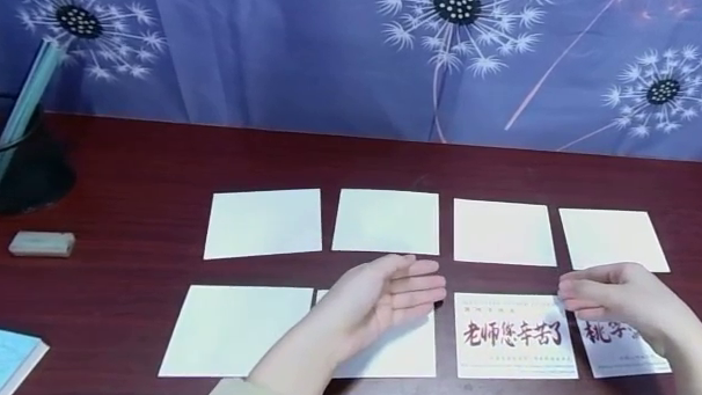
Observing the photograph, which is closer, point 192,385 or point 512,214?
point 192,385

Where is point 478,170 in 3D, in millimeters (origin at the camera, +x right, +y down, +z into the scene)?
(155, -35, 663)

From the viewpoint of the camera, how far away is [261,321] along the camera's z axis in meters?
0.523

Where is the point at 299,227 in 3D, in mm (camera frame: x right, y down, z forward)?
(-51, 33, 596)

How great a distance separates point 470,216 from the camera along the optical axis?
60.4cm

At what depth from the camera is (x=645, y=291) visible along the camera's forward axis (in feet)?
1.373

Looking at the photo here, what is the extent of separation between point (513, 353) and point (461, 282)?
9.0cm

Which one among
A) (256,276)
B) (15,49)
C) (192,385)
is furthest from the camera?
(15,49)

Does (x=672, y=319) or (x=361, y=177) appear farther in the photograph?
(x=361, y=177)

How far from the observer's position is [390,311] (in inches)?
19.29

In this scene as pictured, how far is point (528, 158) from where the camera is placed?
2.240 ft

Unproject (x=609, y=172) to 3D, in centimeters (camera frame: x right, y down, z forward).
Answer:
(32.8, -3.3, 66.0)

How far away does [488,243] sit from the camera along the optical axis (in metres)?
0.580

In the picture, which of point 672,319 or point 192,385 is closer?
point 672,319

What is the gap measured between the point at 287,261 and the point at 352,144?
20.3 cm

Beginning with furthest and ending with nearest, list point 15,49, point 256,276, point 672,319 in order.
point 15,49 → point 256,276 → point 672,319

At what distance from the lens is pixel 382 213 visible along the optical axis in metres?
0.608

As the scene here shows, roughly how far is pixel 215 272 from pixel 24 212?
0.197 metres

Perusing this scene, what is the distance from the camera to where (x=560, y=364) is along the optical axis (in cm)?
49.0

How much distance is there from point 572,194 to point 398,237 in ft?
0.726

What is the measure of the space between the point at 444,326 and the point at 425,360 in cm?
4.2

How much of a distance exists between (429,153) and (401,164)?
4.7 centimetres

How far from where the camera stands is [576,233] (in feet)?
1.932
